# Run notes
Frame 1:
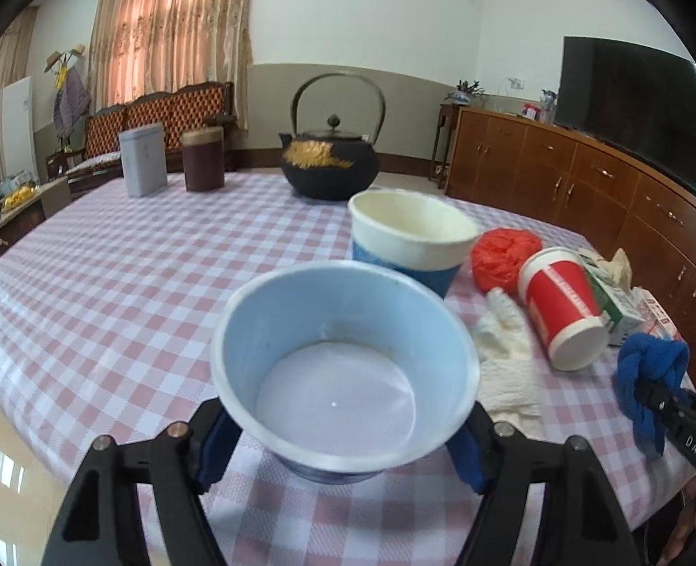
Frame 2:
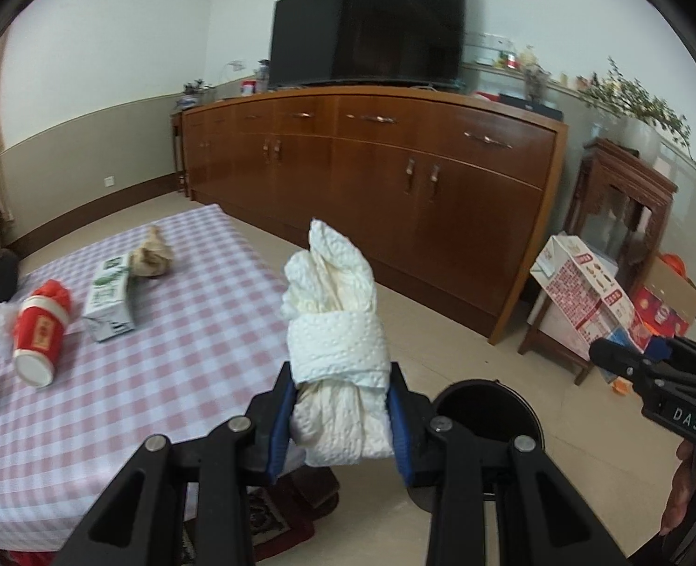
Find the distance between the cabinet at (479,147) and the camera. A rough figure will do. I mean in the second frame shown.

approximately 69 centimetres

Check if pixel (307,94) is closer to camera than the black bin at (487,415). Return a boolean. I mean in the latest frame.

false

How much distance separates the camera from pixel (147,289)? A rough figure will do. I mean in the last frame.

approximately 29 centimetres

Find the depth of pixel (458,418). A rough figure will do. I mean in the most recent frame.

approximately 52 centimetres

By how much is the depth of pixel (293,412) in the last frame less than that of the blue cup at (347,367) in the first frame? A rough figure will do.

3 centimetres

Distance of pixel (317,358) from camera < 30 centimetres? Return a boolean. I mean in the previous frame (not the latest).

true

